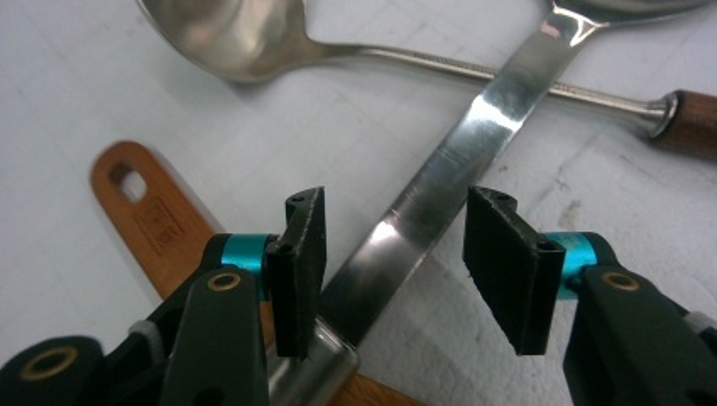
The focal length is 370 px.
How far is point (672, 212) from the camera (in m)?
0.112
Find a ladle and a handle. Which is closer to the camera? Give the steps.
Ladle: pixel (242, 38), depth ≈ 13.6 cm
Handle: pixel (689, 137), depth ≈ 10.9 cm
Comparison: 10.9 < 13.6
Answer: handle
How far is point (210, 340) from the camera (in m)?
0.052
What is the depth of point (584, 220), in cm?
11.4
